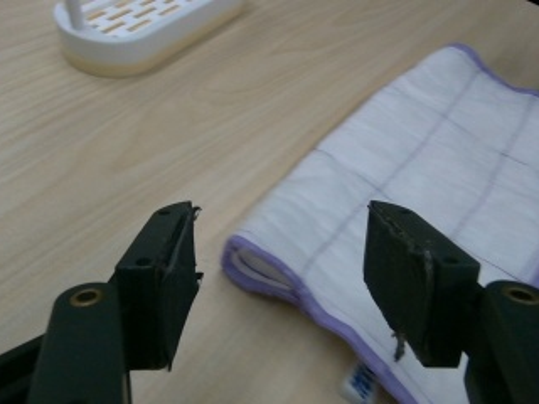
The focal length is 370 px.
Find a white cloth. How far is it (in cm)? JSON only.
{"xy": [458, 147], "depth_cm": 24.7}
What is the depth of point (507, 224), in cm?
21.1
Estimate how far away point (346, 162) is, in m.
0.216
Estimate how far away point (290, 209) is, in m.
0.189
